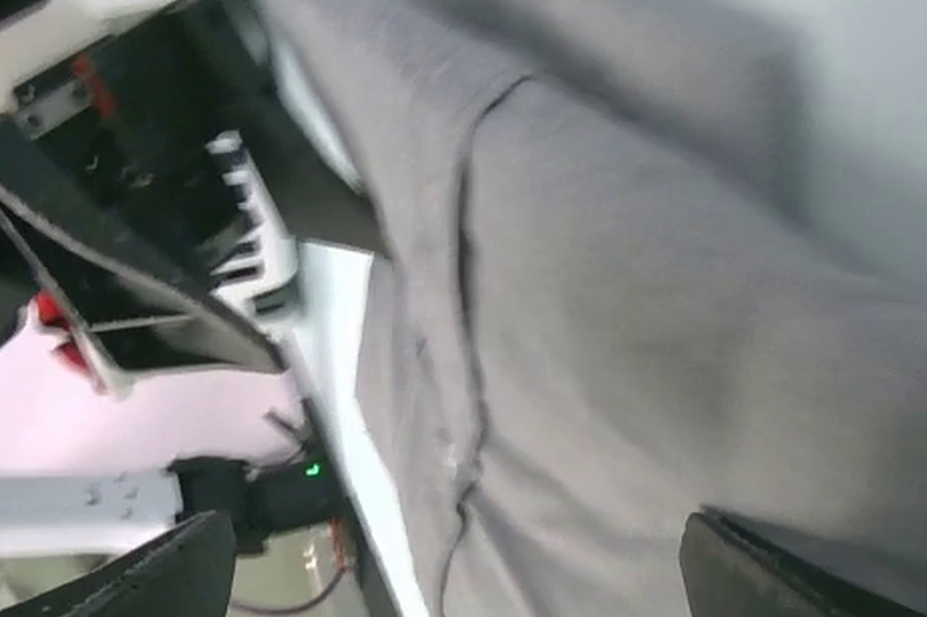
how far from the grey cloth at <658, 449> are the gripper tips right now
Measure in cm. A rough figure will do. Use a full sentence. From the fingertips, the distance to the grey cloth at <658, 449> comes to 4 centimeters.
